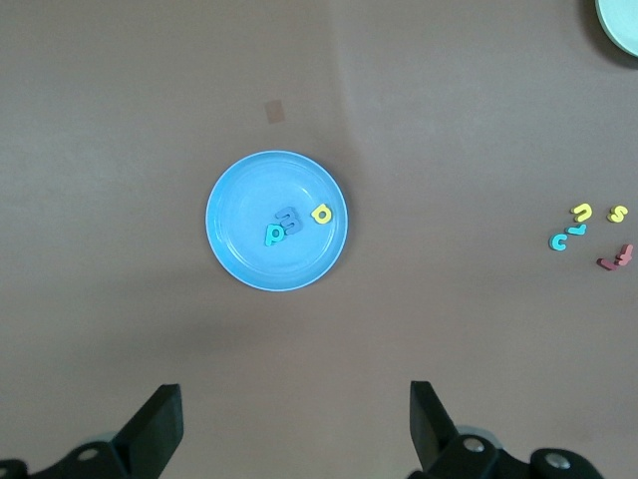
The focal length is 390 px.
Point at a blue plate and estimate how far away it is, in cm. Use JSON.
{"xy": [269, 182], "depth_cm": 55.1}
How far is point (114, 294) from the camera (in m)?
0.578
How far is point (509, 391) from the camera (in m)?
0.616
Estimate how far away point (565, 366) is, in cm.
61.1
